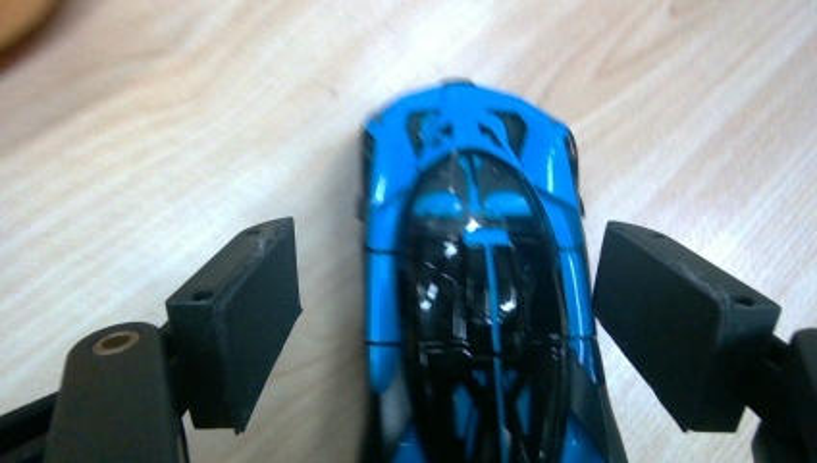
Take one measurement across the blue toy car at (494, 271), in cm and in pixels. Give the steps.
Real span: about 5.9 cm
Opposite edges: (366, 273), (587, 270)
Span in the image = sqrt((587 - 366)^2 + (273 - 270)^2) = 221 px
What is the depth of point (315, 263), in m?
0.14
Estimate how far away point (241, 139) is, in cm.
15.2
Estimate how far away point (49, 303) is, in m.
0.13
